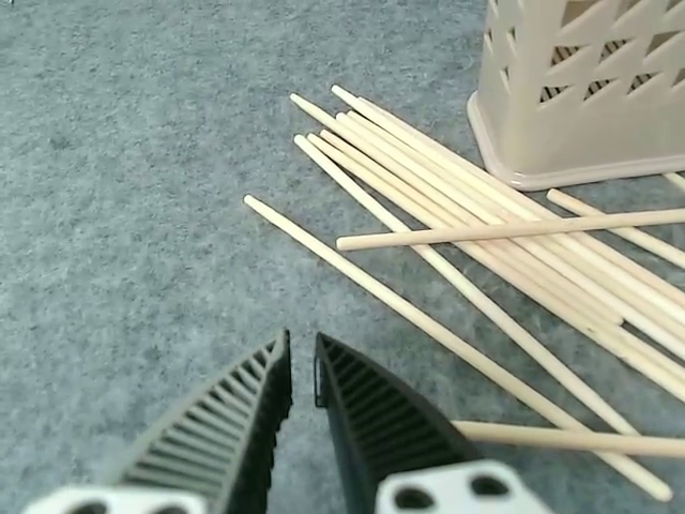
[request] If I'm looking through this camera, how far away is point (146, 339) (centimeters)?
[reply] Around 19 cm.
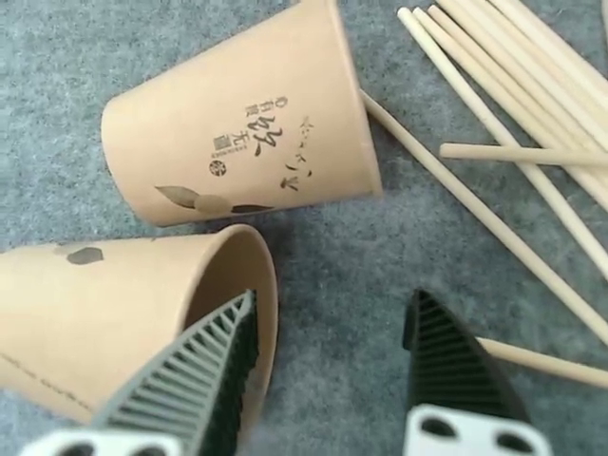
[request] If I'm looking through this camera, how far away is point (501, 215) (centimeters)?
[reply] Around 17 cm.
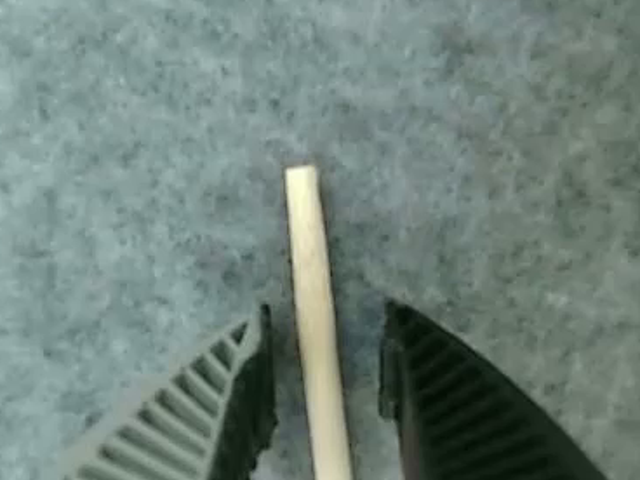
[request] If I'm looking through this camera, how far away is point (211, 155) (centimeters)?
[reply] Around 11 cm.
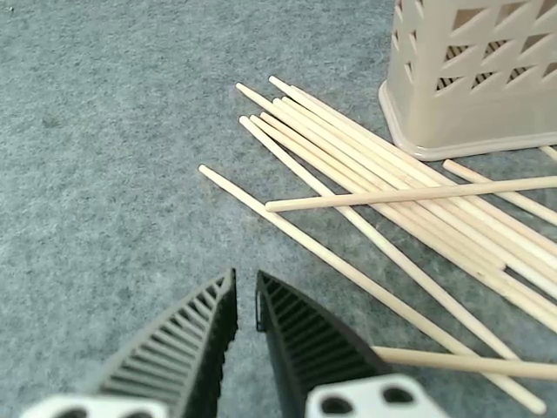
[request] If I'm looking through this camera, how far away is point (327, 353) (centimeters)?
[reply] Around 9 cm.
